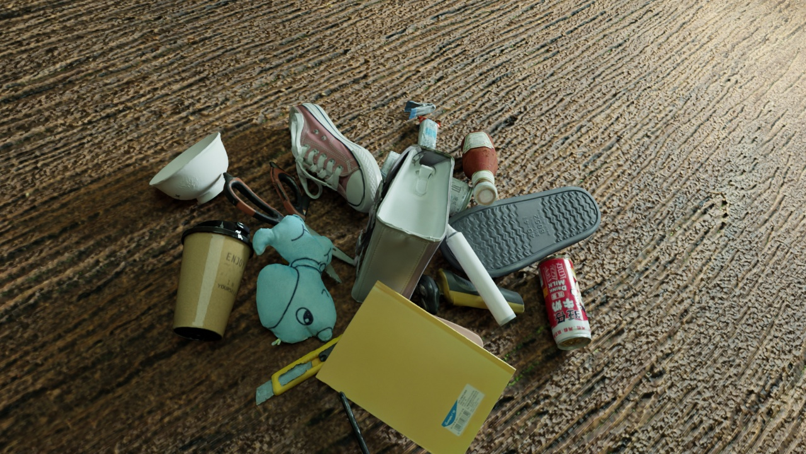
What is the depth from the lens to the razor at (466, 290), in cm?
83.1
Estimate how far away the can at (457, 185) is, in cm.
91.7
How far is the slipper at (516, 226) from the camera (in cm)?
89.1
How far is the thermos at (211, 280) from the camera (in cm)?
72.9
